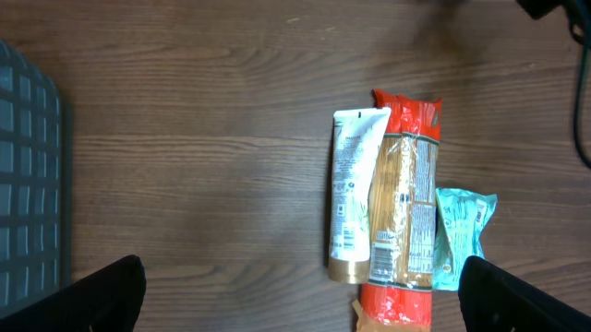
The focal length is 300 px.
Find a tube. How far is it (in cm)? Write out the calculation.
Pixel: (360, 124)
Opposite edges: (356, 283), (362, 109)
Apparent size = sqrt((362 - 356)^2 + (283 - 109)^2) = 174 px
True size: about 20.9 cm
Distance from the camera = focal length * true size / apparent size = 300 * 20.9 / 174 = 36.0 cm
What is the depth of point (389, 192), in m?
0.362
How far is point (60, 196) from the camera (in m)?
0.346
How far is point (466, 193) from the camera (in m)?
0.382
